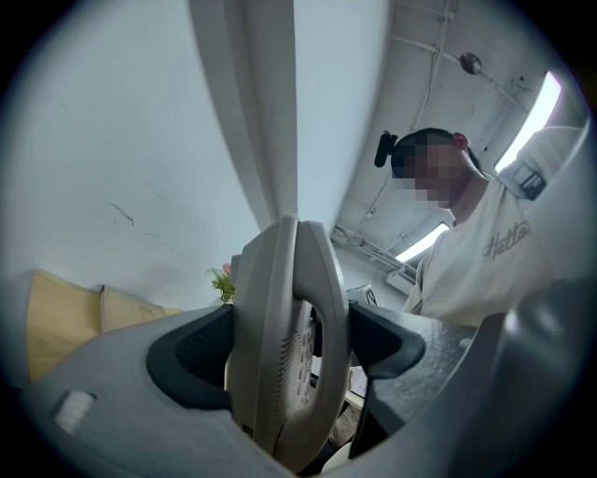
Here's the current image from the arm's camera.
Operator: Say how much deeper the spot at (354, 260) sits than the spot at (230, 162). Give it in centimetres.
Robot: 315.5
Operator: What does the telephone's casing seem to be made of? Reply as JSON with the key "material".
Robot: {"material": "plastic"}
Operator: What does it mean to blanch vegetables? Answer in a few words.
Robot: Boil briefly, then cool in ice water
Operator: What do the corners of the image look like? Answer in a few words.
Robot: Dark, with a rounded fisheye edge
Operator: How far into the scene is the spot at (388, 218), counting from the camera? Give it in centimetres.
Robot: 226.8
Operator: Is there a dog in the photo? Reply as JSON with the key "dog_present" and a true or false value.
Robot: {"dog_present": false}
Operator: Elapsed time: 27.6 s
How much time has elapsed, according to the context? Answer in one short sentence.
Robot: The elapsed time is 27.6 s.
